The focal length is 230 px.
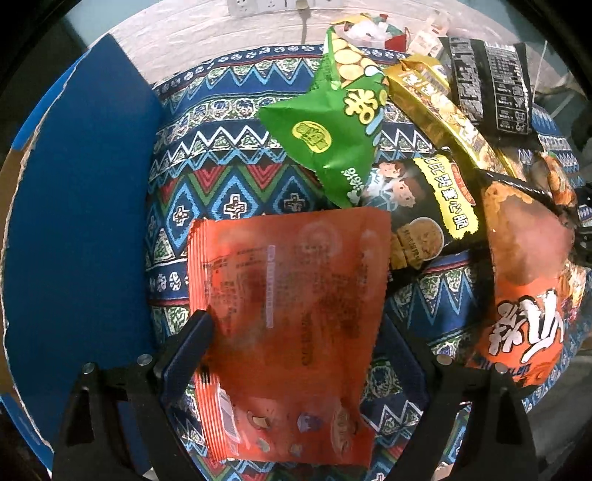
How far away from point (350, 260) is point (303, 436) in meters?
0.094

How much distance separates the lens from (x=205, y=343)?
96mm

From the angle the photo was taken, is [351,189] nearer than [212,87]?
Yes

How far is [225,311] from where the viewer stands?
10.5cm

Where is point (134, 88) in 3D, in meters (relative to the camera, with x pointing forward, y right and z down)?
(0.116, -0.134, -0.134)

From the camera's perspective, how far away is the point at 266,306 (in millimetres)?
102

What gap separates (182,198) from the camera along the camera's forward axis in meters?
0.132

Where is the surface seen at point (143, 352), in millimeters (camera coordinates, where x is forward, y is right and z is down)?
(112, -98, 67)

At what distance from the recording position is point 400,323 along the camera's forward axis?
0.091 metres

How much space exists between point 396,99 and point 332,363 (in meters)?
0.206

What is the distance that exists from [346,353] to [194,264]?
0.298ft

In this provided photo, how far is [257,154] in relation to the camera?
14.1 cm

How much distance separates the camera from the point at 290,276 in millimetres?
103

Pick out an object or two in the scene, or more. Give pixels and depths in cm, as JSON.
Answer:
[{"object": "orange-red snack pouch", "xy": [285, 318], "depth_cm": 10.0}]

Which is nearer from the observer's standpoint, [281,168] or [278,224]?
[278,224]

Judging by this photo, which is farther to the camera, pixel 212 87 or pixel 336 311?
pixel 212 87

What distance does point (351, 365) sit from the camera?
0.097 metres

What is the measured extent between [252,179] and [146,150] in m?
0.105
